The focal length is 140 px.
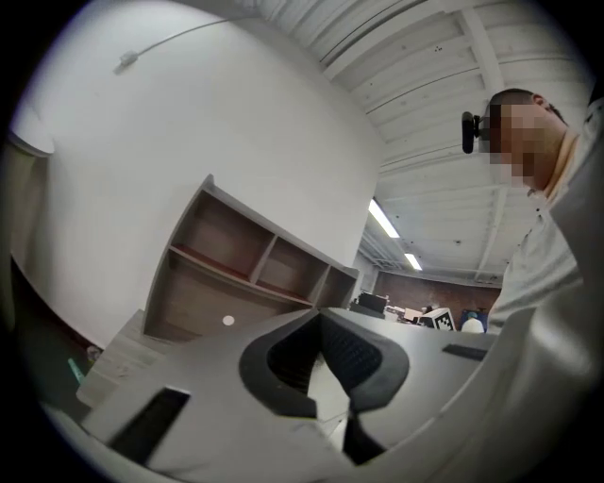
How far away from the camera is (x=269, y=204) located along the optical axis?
25.55 inches

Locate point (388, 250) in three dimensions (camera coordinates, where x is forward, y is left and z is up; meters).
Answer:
(3.899, -2.447, -0.332)

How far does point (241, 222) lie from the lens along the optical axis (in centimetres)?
57.6

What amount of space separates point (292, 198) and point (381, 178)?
182.6 centimetres

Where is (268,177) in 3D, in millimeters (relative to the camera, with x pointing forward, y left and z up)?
(638, 181, 296)

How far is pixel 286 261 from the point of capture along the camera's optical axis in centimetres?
70.6

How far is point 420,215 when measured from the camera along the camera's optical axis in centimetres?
211.9

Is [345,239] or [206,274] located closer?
[206,274]

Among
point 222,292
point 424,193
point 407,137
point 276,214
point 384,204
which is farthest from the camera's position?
point 384,204

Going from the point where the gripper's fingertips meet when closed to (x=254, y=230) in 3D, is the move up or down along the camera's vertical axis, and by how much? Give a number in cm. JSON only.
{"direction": "up", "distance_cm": 9.3}

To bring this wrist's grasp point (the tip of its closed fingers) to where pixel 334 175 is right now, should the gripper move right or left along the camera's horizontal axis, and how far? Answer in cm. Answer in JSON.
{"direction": "right", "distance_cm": 17.7}

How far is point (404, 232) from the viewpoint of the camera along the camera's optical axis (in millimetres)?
2842

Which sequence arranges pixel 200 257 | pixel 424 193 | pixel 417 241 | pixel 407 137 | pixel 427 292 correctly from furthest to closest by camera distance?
1. pixel 427 292
2. pixel 417 241
3. pixel 424 193
4. pixel 407 137
5. pixel 200 257

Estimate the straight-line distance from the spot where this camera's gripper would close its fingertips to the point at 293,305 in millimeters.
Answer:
690

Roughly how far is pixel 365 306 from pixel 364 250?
6.990ft

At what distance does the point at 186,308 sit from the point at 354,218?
43.55 inches

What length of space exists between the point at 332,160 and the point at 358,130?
0.54 metres

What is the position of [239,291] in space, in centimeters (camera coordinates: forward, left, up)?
(57.5, 29.8, -23.4)

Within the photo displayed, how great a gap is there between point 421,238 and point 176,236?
3761 mm

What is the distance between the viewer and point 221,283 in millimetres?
532

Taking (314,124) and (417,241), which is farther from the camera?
(417,241)

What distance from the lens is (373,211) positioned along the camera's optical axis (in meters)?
2.04

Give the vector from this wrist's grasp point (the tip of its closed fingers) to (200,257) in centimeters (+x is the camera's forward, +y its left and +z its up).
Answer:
(33.6, 39.3, -1.1)

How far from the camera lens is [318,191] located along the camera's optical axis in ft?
2.65

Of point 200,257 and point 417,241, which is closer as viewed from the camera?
point 200,257

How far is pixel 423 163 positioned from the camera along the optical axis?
52.32 inches

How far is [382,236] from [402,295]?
290.8cm
